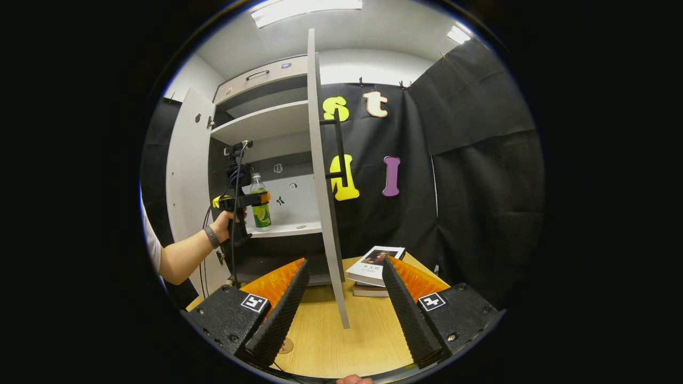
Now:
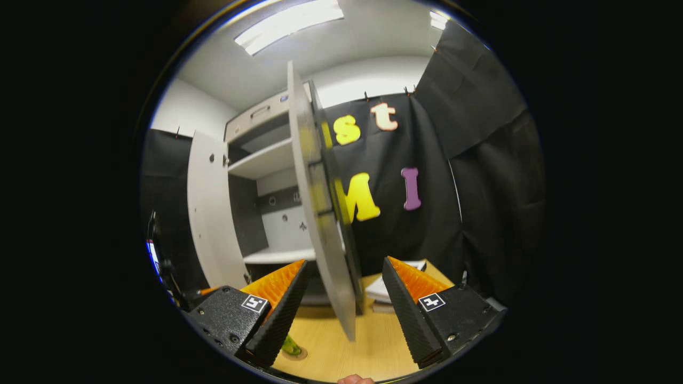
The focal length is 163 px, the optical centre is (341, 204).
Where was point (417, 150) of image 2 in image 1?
[402, 141]
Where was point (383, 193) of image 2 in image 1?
[364, 177]
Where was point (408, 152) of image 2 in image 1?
[394, 141]
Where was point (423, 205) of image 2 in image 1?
[401, 194]
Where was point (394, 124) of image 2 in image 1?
[384, 112]
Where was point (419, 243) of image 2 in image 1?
[393, 230]
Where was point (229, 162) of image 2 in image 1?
[214, 125]
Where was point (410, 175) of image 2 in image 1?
[392, 163]
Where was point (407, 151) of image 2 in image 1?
[393, 140]
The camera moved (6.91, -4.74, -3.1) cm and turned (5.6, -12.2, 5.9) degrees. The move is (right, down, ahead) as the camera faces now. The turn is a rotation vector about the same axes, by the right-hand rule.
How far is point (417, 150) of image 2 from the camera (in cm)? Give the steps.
Same point in image 1: (402, 141)
Lens distortion: too large to triangulate
Estimated depth ≈ 102.1 cm
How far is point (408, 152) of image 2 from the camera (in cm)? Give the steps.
Same point in image 1: (394, 141)
Lens distortion: too large to triangulate
Estimated depth ≈ 100.4 cm
